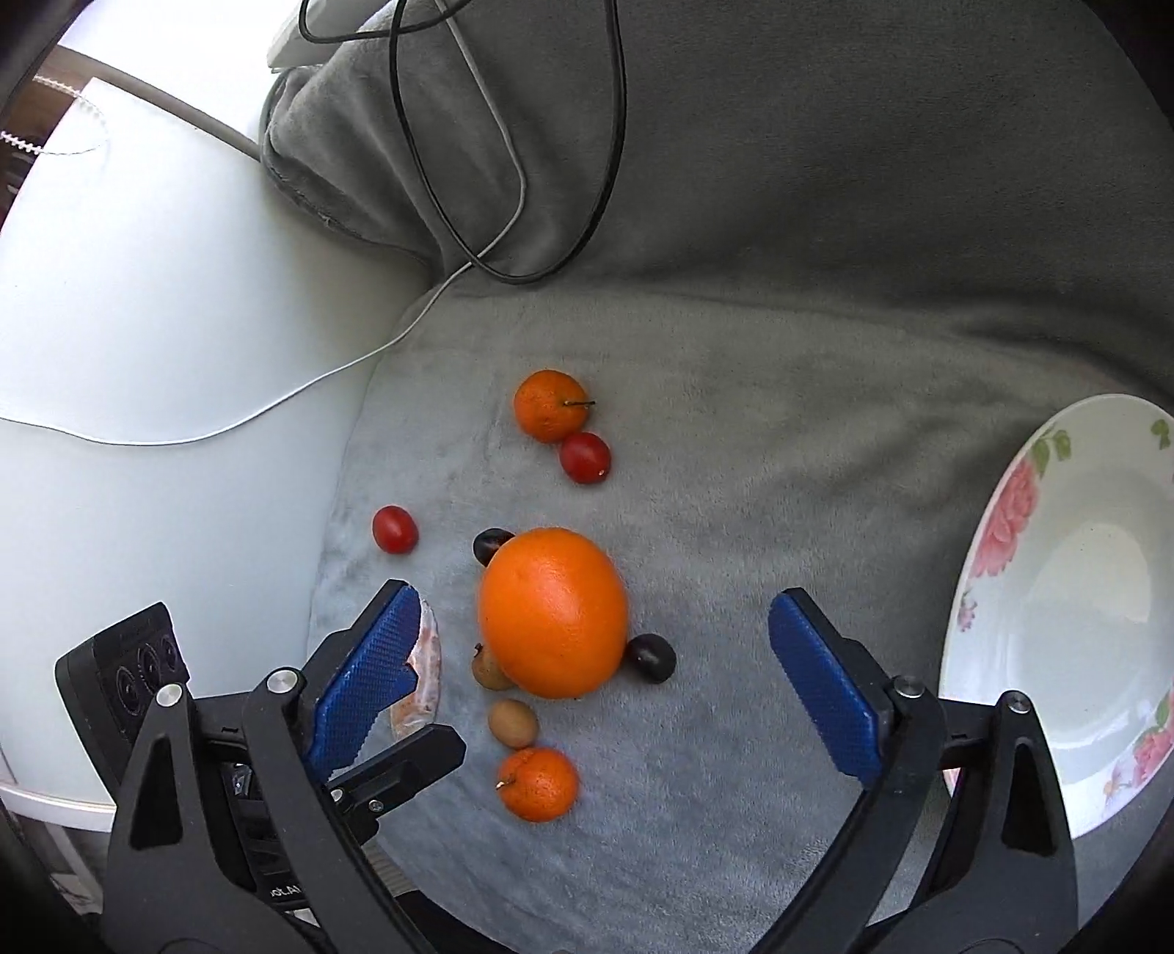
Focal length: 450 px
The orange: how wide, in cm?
Edge to edge, the orange spans 6.2 cm.
